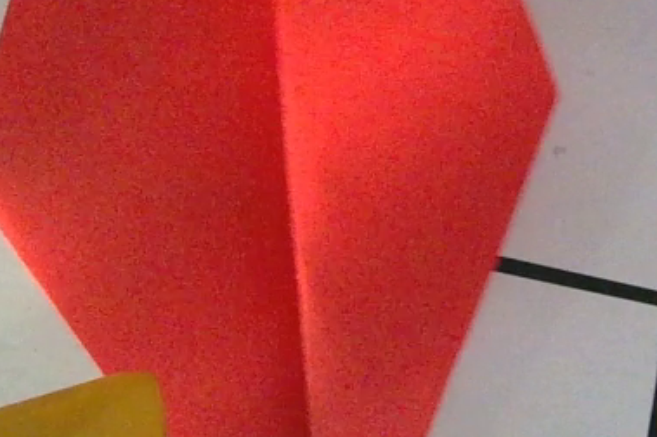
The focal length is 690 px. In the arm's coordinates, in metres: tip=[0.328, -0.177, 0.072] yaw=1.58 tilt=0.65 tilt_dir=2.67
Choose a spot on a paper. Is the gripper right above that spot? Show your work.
Paper: pixel (269, 101)
Where the gripper would land: (336, 354)
Offset right in the image ≈ -0.012 m
Offset up in the image ≈ 0.053 m
Image right, in the arm's axes = (cos(yaw), sin(yaw)) = (cos(1.58), sin(1.58)) = (-0.009, 1.000)
Image up, in the arm's axes = (-sin(yaw), cos(yaw)) = (-1.000, -0.009)
Move = offset right × image right + offset up × image up = -0.012 × (-0.009, 1.000) + 0.053 × (-1.000, -0.009) = (-0.053, -0.012) m
Goal = tip + move = (0.328, -0.177) + (-0.053, -0.012) = (0.275, -0.189) m
Distance to move = √((-0.053)² + (-0.012)²) = 0.054 m
Lined up (within 0.02 m)? 0.054 ≥ 0.02, so no
